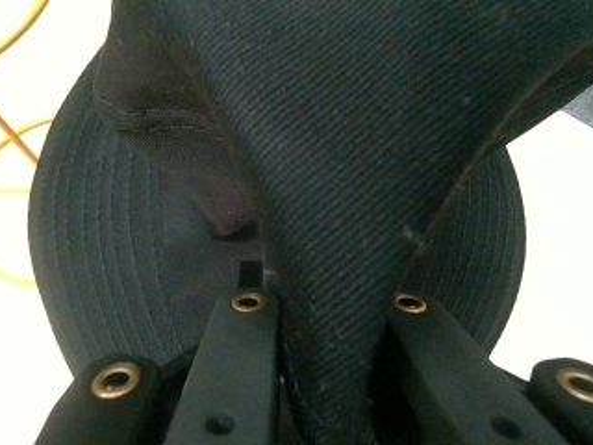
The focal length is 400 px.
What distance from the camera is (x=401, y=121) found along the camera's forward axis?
6.4cm

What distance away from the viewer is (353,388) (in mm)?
72

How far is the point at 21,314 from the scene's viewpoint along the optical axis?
0.27 m

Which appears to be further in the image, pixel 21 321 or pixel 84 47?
pixel 84 47

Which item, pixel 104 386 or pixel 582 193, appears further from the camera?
pixel 582 193

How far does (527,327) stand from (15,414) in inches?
13.93

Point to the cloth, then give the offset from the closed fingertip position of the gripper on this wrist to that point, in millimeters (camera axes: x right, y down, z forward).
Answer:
(336, 230), offset (7, -5, -46)

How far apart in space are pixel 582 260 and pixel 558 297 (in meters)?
0.04

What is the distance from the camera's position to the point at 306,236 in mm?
68

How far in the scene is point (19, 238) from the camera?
0.30 metres

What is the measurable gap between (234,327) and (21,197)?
0.33 meters

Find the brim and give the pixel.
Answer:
[113,269]

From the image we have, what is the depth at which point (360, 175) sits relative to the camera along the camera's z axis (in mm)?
66

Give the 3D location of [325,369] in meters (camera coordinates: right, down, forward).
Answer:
(0.005, 0.026, 0.071)

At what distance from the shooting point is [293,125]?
67mm

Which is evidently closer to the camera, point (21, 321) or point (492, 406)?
point (492, 406)

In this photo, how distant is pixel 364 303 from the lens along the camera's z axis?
6.8cm

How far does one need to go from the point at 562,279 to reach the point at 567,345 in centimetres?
5.0

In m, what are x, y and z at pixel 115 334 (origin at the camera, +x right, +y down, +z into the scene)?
(-0.063, 0.039, 0.135)
